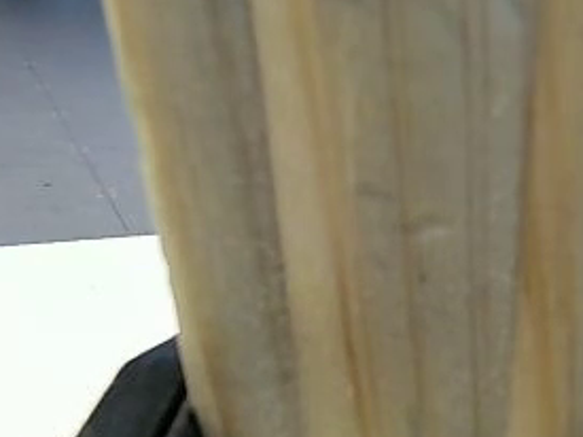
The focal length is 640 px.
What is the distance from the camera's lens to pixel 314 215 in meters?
0.061

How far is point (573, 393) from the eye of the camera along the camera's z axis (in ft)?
0.188

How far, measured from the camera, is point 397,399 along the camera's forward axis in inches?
2.52

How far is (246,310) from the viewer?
64 mm

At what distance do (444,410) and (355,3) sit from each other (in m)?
0.040

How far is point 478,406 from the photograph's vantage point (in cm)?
6.2

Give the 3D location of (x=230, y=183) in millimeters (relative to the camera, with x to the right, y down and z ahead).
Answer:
(-5, -3, 61)

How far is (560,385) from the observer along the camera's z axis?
5.8 cm

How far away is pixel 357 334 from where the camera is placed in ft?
0.207

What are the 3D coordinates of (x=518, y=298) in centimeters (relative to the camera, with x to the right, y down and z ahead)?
(2.1, 0.7, 5.8)

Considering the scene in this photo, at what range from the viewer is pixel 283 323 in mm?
64

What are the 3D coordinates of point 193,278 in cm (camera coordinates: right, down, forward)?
(-0.9, 0.6, 6.5)

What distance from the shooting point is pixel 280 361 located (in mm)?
64
